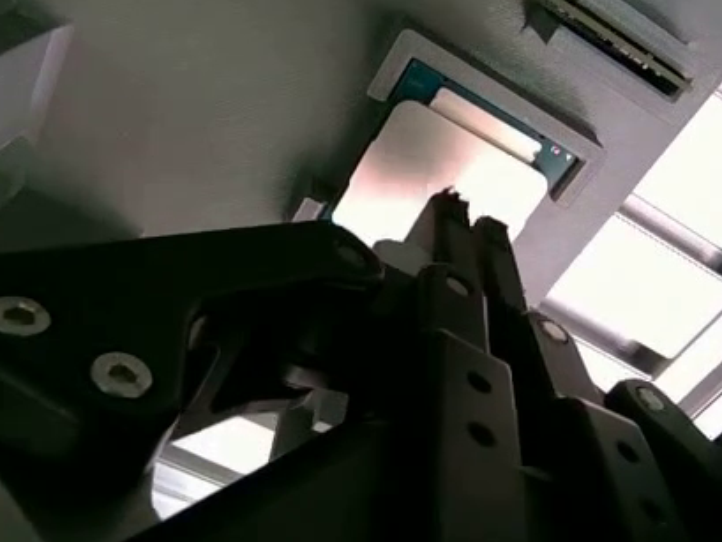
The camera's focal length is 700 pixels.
The z-distance from the camera to the point at x=505, y=66 is 0.167 metres.
The distance separating the point at x=680, y=78 and the point at x=505, y=66 is roughly 0.042 metres.
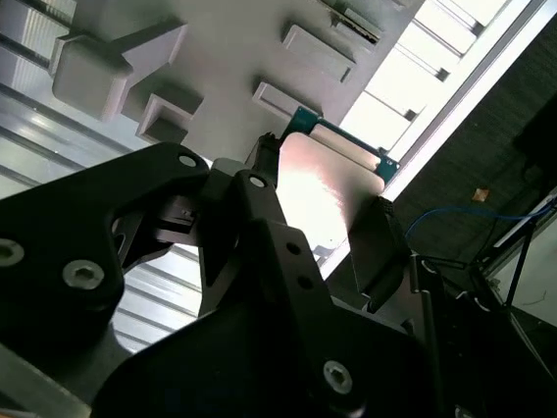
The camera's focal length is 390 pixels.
The z-distance from the camera to the point at x=491, y=225 is 1.339 metres.
The distance separating the point at x=156, y=176 and the point at x=541, y=266 is roughly 1.466 metres.
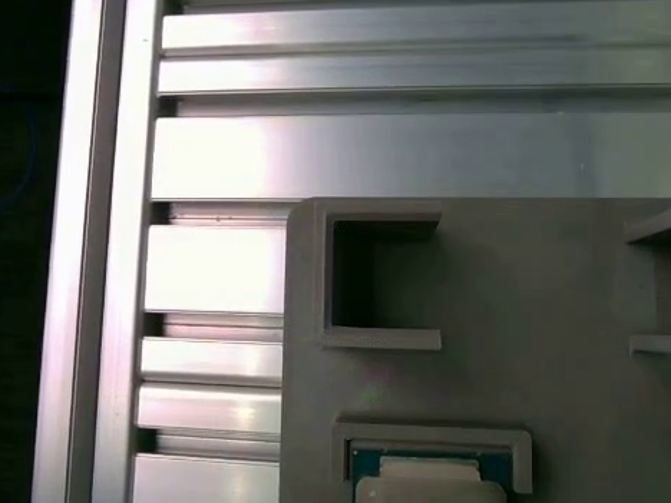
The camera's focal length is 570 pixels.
The z-distance from the camera to the point at x=650, y=288 is 0.179 metres.
The distance separating the point at x=192, y=199 and the point at x=650, y=288 is roughly 0.153 metres.
